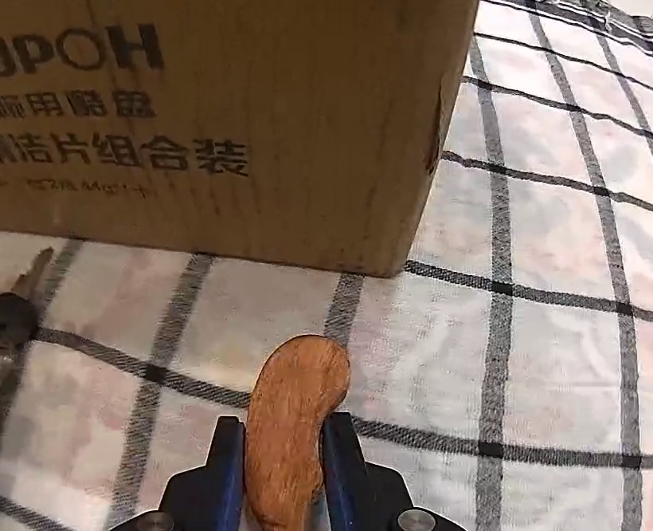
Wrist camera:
Query: From the camera, how far is the point at <371, 62>? Roughly is fine. Use a full sentence.
Result: Measured from the camera, the point at <371, 62> is 0.09 meters away.
Query: Say the depth of the point at <110, 194>. Roughly is fine. Use a full sentence.
Result: The estimated depth of the point at <110, 194> from the camera is 0.14 meters.
Query: Am I right that the point at <343, 34> is closer to the camera than the point at <651, 68>, or not? (yes/no)
Result: yes
Query: For this image, determine the depth of the point at <183, 108>. Roughly is fine. Use a full sentence.
Result: Measured from the camera, the point at <183, 108> is 0.11 meters away.
Query: Which is at less depth: the point at <514, 484> or the point at <445, 288>? Use a full sentence.
Result: Comparing how far the point at <514, 484> and the point at <445, 288> are from the camera, the nearer is the point at <514, 484>.
Query: how far between the point at <514, 484> and the point at <343, 34>
Roughly is fine. Use a full sentence.
Result: The segment joining the point at <514, 484> and the point at <343, 34> has a length of 0.13 meters.
Query: What is the distance between the point at <371, 62> and the point at <651, 68>, measured point to point? Roughly is fine. Use a full sentence.
Result: Going straight from the point at <371, 62> to the point at <651, 68> covers 0.31 meters.
Query: Determine the distance from the point at <183, 108> to the point at <445, 288>. Roughly is fine. Use a full sentence.
Result: Taking depth into account, the point at <183, 108> and the point at <445, 288> are 0.10 meters apart.
